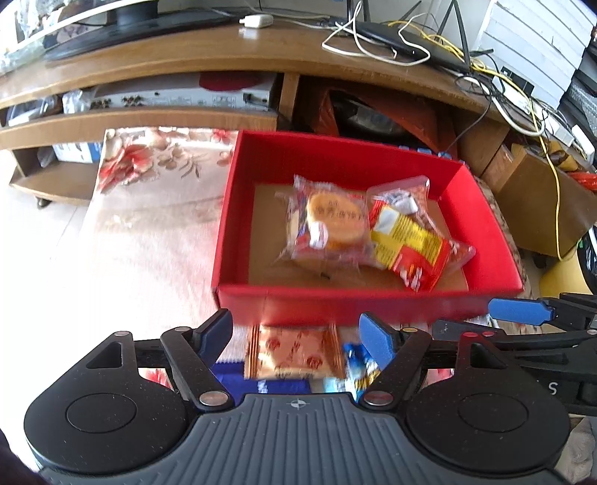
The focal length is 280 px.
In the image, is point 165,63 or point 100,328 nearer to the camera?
point 100,328

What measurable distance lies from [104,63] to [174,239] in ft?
0.997

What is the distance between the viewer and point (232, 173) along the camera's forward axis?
22.7cm

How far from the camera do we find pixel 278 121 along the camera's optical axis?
33.0 centimetres

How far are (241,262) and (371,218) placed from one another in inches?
5.42

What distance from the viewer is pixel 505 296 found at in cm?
20.5

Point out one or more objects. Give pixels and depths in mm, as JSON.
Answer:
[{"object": "gold-patterned packet", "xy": [295, 354], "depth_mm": 203}]

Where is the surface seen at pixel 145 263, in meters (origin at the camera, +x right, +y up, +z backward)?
(-0.148, -0.011, -0.242)

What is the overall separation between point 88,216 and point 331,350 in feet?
1.003

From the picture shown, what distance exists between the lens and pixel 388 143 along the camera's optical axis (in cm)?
45.1

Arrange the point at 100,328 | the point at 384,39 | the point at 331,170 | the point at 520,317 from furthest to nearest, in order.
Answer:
the point at 384,39
the point at 331,170
the point at 100,328
the point at 520,317

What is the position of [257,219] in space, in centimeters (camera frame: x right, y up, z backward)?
(-4.3, 3.4, -29.0)

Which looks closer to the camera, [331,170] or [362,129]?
[331,170]

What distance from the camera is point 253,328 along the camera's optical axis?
0.224 metres

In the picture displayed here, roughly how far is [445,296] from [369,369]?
0.275 ft

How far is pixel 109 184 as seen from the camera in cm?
28.9

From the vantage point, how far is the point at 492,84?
14.01 inches

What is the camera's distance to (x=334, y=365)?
7.97 inches
